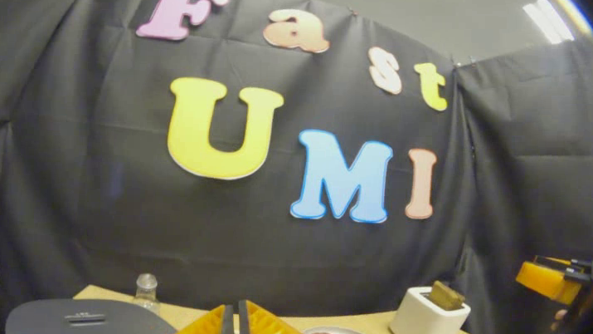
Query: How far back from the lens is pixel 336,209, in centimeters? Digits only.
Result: 91.6
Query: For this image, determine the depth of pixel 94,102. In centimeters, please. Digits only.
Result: 62.4
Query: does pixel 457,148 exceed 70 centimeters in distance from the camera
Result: yes
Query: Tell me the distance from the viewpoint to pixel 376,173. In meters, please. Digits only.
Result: 0.990
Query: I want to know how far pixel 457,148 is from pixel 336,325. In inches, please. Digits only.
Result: 42.2
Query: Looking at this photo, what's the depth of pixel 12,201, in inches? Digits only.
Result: 17.2
